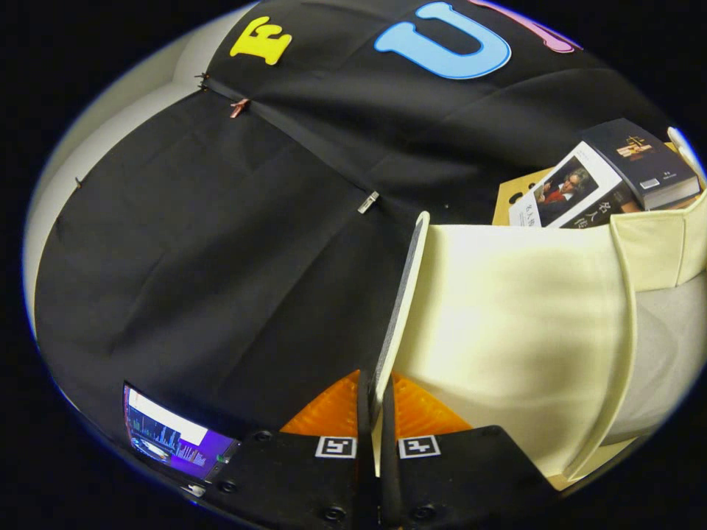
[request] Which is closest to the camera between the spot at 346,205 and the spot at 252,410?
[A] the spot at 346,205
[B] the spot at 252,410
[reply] B
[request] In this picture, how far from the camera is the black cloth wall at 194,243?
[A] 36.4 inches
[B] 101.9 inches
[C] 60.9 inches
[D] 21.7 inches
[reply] D
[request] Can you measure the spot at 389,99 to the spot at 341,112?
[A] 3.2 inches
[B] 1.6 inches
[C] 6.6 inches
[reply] C
